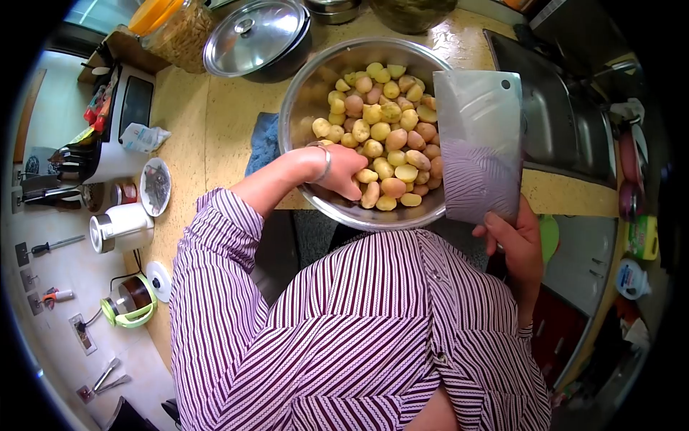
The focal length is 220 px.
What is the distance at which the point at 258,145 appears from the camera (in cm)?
44.6

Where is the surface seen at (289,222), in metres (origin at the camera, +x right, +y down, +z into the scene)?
(-0.266, 0.026, 1.173)

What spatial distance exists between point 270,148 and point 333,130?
0.448ft

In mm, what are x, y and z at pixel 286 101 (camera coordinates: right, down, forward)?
(-86, -191, 324)

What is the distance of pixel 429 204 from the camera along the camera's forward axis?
37.4 cm

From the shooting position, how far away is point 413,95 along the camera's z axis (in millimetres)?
340

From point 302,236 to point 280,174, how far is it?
101.0 centimetres

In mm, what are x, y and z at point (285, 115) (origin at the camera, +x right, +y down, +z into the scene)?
(-87, -167, 329)

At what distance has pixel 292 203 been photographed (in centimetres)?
46.5

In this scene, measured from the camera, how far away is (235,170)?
18.56 inches

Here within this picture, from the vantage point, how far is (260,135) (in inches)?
17.35

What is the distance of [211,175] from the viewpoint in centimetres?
48.1

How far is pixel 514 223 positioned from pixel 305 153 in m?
0.29

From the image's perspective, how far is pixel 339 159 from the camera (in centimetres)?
30.9

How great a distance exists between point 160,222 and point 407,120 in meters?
0.72

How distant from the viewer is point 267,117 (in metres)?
0.44
